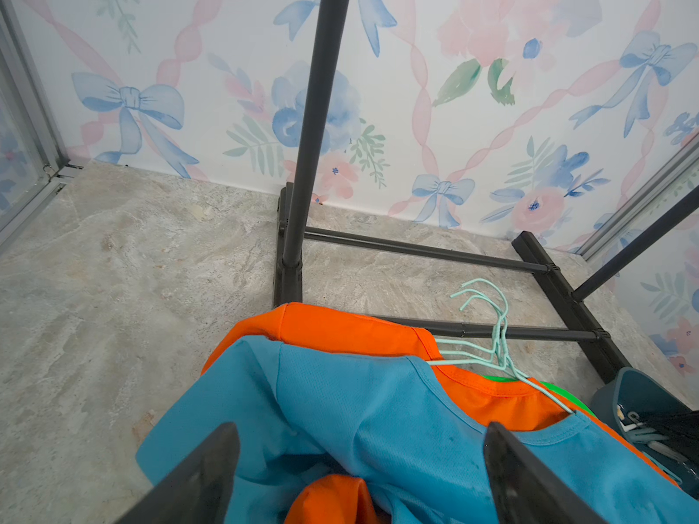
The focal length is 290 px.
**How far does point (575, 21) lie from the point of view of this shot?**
Point (575, 21) sits about 0.454 meters away.

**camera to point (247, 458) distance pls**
Roughly 0.196 meters.

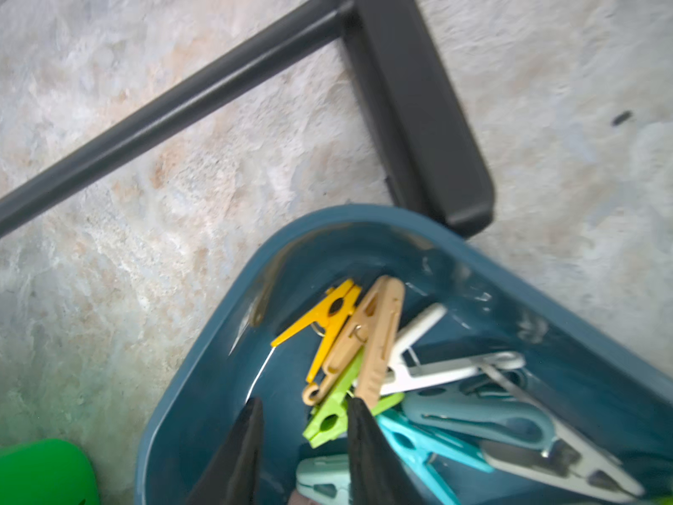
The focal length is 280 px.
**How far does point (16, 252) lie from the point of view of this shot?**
Point (16, 252) sits about 0.193 meters away.

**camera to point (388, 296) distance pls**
Roughly 0.141 meters.

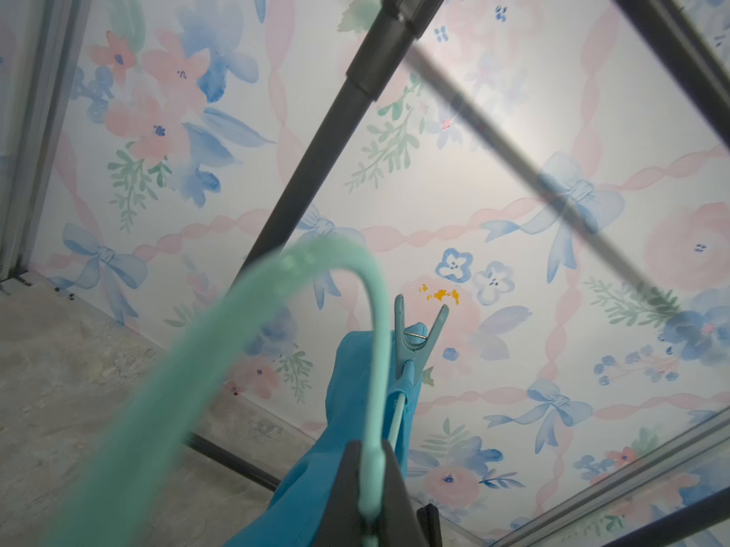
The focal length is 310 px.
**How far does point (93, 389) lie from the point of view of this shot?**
Point (93, 389) sits about 0.472 meters away.

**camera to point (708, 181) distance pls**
Roughly 0.437 meters.

